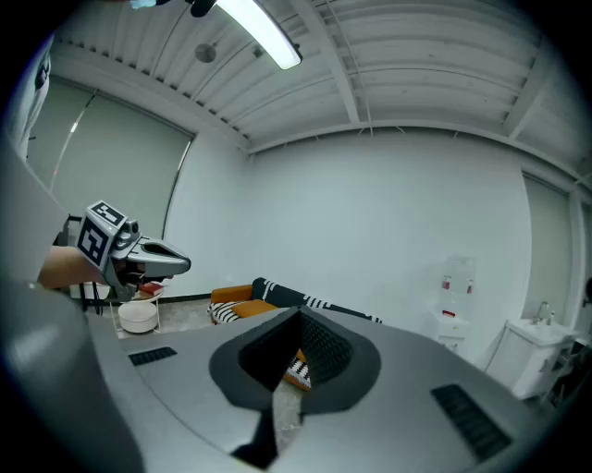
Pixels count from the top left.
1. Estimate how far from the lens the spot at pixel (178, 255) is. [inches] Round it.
8 inches
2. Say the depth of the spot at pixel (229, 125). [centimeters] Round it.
175 centimeters
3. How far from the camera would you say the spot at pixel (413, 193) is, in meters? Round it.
1.04 meters
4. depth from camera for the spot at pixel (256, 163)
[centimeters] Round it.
225 centimeters
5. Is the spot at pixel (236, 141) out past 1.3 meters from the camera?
Yes
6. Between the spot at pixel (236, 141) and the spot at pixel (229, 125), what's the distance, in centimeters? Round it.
30 centimeters
